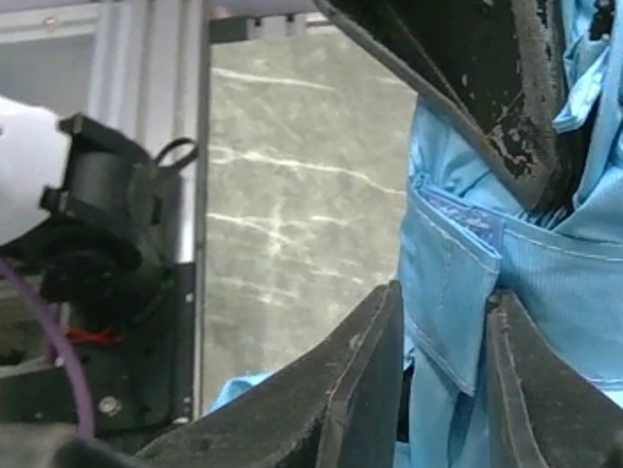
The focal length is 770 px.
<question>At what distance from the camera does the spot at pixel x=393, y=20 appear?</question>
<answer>16.5 cm</answer>
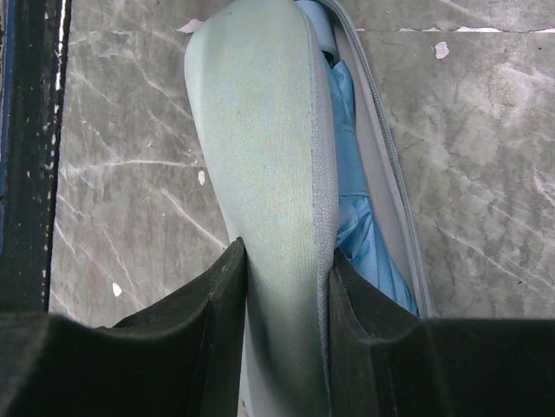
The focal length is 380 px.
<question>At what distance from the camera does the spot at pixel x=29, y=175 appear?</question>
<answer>30.4 cm</answer>
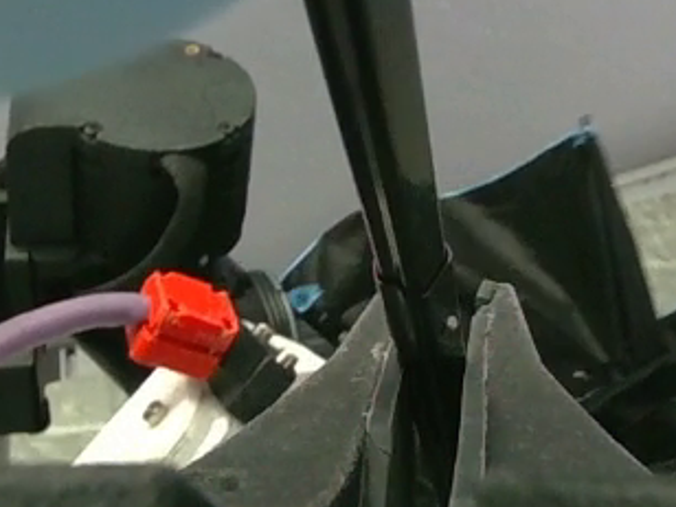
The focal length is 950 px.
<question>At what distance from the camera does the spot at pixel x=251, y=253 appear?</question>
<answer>77.8 cm</answer>
